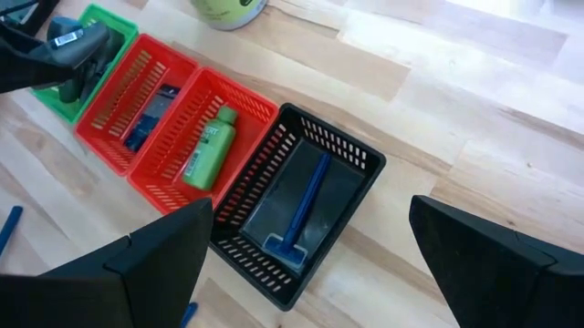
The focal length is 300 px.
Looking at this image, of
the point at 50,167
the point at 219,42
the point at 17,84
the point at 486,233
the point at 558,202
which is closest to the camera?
the point at 486,233

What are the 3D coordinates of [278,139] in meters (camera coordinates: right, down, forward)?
(-0.012, -0.024, 0.305)

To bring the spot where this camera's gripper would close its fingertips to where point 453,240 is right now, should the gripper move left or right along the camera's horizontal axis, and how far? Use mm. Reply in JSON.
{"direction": "right", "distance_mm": 39}

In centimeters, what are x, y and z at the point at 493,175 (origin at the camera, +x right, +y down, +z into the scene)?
(18.6, 1.1, 27.0)

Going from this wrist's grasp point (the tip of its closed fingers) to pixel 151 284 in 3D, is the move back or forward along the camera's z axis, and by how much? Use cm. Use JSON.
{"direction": "back", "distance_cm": 4.0}

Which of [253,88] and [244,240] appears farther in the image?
[253,88]

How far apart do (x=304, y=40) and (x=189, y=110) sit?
16.3 cm

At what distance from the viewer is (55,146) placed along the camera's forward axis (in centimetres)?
45.1

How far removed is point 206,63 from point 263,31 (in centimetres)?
8.8

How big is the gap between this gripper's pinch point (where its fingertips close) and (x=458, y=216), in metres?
0.045

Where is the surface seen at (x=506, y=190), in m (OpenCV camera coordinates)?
(0.194, 0.025, 0.264)

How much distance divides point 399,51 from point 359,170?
0.142 metres

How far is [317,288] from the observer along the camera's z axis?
292 mm

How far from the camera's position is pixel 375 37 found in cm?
33.8

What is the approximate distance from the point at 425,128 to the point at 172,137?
275mm

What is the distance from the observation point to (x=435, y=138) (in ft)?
0.961

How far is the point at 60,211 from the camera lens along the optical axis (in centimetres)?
41.5

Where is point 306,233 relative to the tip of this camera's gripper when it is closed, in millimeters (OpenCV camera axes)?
(5, 53, 194)

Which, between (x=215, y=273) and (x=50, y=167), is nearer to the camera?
(x=215, y=273)

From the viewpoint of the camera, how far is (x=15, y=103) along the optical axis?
0.505 m

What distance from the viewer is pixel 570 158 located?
0.256m

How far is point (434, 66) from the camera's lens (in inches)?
12.19

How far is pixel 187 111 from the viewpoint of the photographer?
339 millimetres

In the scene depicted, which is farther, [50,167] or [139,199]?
[50,167]

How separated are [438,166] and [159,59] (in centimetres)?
36.5

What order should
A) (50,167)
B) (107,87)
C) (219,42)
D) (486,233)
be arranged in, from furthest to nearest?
(50,167) → (219,42) → (107,87) → (486,233)

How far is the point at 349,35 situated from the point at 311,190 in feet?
0.622
